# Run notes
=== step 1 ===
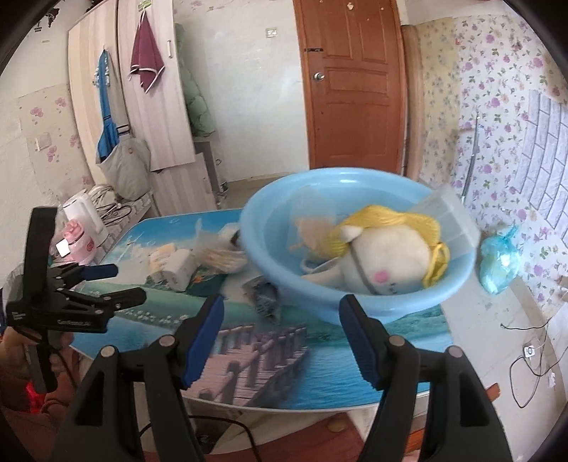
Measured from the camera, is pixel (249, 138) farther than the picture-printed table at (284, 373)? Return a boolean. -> true
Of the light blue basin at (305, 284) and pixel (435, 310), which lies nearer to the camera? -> The light blue basin at (305, 284) and pixel (435, 310) differ in depth, and the closer of them is the light blue basin at (305, 284).
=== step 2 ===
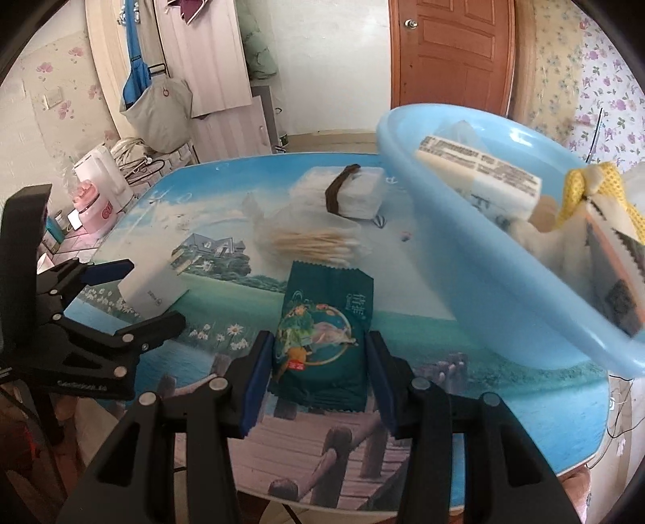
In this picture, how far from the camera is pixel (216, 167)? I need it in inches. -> The z-distance from the camera to pixel (216, 167) is 13.0in.
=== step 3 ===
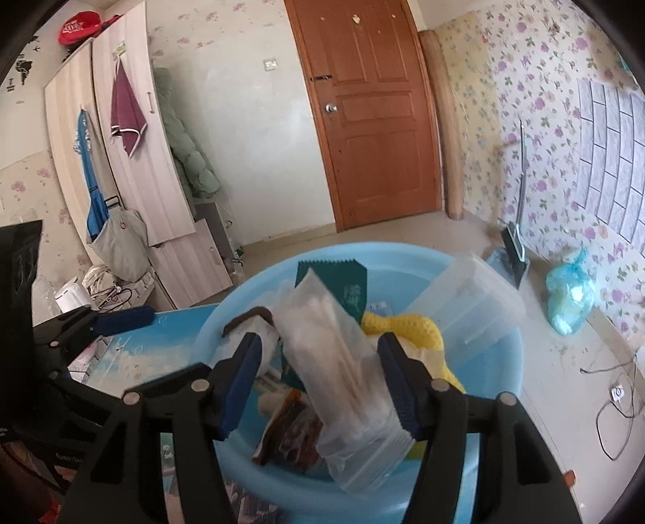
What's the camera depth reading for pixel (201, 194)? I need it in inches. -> The z-distance from the camera to pixel (201, 194) is 48.4in.
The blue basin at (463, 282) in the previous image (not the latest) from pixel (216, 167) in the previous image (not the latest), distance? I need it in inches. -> The direct distance between the blue basin at (463, 282) in the previous image (not the latest) and pixel (216, 167) in the previous image (not the latest) works out to 14.1in.
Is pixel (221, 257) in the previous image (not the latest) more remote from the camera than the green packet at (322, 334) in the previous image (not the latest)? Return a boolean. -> true
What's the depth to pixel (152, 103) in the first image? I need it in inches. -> The camera is separated from pixel (152, 103) in the first image by 29.1in.
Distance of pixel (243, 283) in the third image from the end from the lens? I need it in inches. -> From the lens, pixel (243, 283) in the third image from the end is about 10.8in away.
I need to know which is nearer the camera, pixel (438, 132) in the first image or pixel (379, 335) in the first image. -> Of pixel (438, 132) in the first image and pixel (379, 335) in the first image, the camera is closer to pixel (379, 335) in the first image.
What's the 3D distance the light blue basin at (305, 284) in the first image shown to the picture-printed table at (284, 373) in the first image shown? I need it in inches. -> Measured point to point, the light blue basin at (305, 284) in the first image shown and the picture-printed table at (284, 373) in the first image shown are 4.1in apart.
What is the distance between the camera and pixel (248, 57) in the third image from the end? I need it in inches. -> The estimated depth of pixel (248, 57) in the third image from the end from the camera is 44.9in.
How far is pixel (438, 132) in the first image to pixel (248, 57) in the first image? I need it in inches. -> Pixel (438, 132) in the first image and pixel (248, 57) in the first image sit about 58.9in from each other.
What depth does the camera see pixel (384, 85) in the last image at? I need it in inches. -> Relative to the camera, pixel (384, 85) in the last image sits at a depth of 51.9in.
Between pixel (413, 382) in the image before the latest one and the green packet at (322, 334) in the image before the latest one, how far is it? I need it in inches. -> The actual distance between the green packet at (322, 334) in the image before the latest one and pixel (413, 382) in the image before the latest one is close to 1.8in.
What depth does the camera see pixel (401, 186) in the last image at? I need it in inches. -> Looking through the camera, pixel (401, 186) in the last image is about 70.1in away.
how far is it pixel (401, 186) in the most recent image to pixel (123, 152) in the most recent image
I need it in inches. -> As the crow flies, pixel (401, 186) in the most recent image to pixel (123, 152) in the most recent image is 71.9in.
